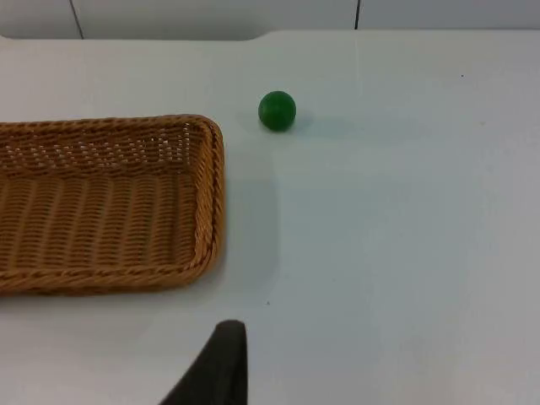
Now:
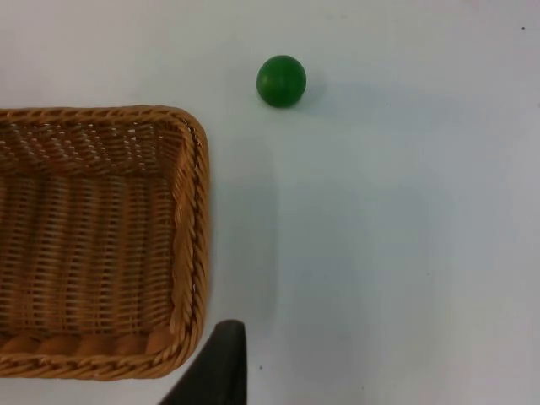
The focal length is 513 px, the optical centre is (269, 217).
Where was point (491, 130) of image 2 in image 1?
[445, 139]
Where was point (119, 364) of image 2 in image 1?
[155, 271]
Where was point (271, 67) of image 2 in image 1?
[268, 99]
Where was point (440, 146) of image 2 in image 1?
[406, 150]
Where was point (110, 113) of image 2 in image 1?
[150, 120]
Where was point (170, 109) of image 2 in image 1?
[195, 115]
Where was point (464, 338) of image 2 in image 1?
[436, 276]
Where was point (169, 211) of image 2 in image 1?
[192, 194]
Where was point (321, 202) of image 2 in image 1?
[313, 189]
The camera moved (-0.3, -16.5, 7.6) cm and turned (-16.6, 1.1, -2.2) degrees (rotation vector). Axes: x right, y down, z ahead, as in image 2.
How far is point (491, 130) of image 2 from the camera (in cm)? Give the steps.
Match in image 1: (445, 139)
Lens distortion: small
Without the rotation = (445, 139) rotated by (16.6, -1.1, 2.2) degrees = (455, -16)
Disparity in y = -16 - 130 = -146 px
Pixels from centre = -16 - 217 = -233 px
Depth = (focal length × move down - pixels from centre × move ahead) / disparity = (513 × (-16.5) - (-233) × 7.6) / (-146) = (-8464.5 - (-1770.8)) / (-146) = -6693.7 / (-146) = 45.8 cm
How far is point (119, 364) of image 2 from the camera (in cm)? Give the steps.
Match in image 1: (155, 271)
Lens distortion: small
Without the rotation = (155, 271) rotated by (16.6, -1.1, 2.2) degrees = (144, 116)
Disparity in y = 116 - 364 = -248 px
Pixels from centre = 116 - 217 = -101 px
Depth = (focal length × move down - pixels from centre × move ahead) / disparity = (513 × (-16.5) - (-101) × 7.6) / (-248) = (-8464.5 - (-767.6)) / (-248) = -7696.9 / (-248) = 31.0 cm
